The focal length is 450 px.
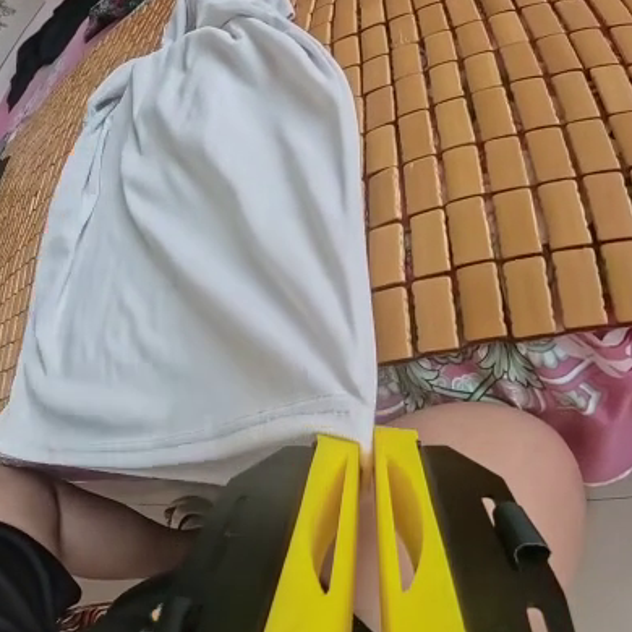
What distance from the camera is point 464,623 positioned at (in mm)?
57

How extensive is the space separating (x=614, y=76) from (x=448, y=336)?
177 millimetres

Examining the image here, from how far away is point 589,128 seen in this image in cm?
20.4

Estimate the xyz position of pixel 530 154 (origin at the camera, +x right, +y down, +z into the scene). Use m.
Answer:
(0.107, -0.088, 0.217)

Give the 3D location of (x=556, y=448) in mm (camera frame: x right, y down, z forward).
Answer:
(117, 59, 194)

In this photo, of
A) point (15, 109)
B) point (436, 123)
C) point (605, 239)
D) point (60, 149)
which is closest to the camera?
point (605, 239)

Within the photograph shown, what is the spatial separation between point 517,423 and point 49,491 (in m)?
0.612

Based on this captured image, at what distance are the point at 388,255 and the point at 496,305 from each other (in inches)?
2.60

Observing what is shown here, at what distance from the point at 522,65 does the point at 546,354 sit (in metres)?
0.175

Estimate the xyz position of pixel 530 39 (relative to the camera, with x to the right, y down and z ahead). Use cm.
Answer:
(12.5, -18.1, 24.6)

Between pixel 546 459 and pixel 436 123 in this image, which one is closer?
pixel 546 459

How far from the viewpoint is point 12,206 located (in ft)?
2.507

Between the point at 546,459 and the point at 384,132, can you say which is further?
the point at 384,132

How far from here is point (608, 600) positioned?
1.459 feet

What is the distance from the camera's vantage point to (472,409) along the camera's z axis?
20.3cm

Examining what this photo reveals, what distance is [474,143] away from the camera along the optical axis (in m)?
0.240

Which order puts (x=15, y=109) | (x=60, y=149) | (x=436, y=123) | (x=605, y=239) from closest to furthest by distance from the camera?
(x=605, y=239)
(x=436, y=123)
(x=60, y=149)
(x=15, y=109)

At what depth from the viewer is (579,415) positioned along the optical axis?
0.199m

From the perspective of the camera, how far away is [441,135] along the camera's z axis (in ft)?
0.826

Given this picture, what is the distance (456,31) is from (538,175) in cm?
14.4

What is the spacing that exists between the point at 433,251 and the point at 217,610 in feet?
0.645

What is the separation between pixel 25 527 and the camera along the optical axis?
454 mm

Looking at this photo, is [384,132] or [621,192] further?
[384,132]
